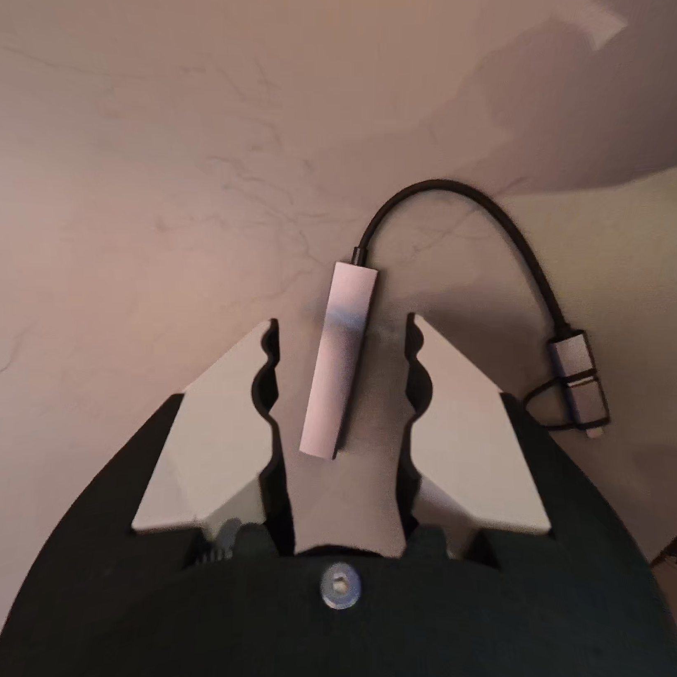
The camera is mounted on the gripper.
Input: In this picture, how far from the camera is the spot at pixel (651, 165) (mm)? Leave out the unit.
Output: 141
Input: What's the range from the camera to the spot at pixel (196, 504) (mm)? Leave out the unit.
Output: 63
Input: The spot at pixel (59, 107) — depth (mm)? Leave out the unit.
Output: 161
